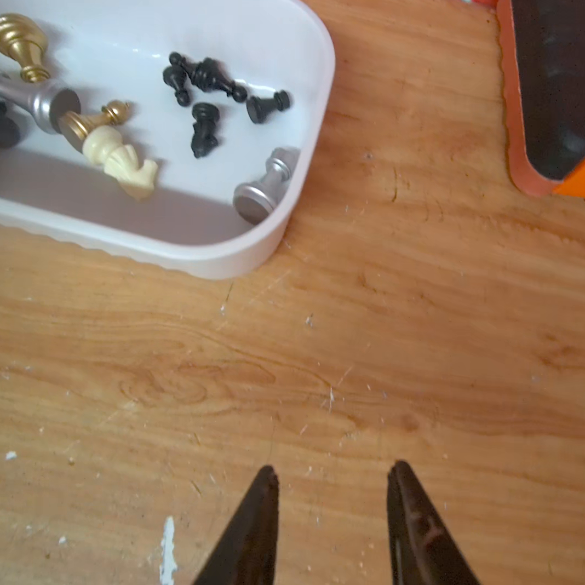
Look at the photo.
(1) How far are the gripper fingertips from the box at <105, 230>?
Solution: 13.7 centimetres
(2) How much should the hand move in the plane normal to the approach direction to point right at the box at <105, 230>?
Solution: 10.1 centimetres to the left; 3.2 centimetres up
